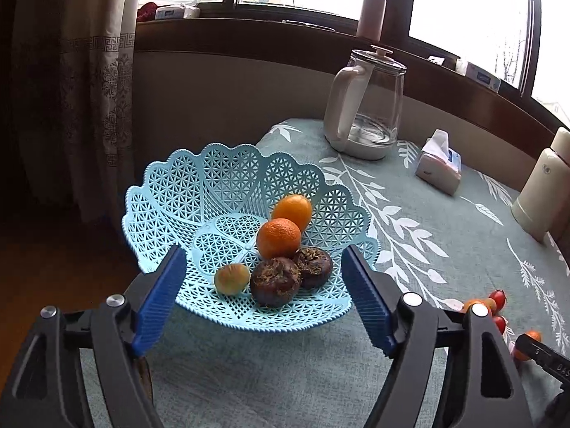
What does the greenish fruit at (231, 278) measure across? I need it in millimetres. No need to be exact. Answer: Approximately 28 millimetres.
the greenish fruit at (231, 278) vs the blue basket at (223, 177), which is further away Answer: That would be the blue basket.
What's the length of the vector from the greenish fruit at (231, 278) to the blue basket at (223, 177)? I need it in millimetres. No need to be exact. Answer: It's about 136 millimetres.
